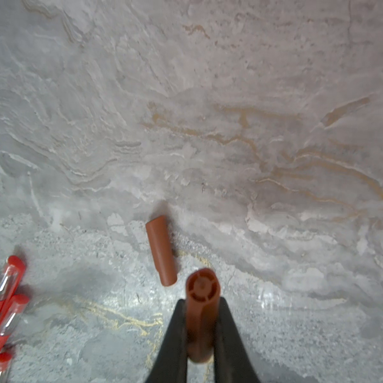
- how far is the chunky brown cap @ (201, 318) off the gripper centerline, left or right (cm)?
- Right by 0.2 cm.
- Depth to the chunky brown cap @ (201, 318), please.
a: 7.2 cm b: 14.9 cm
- a
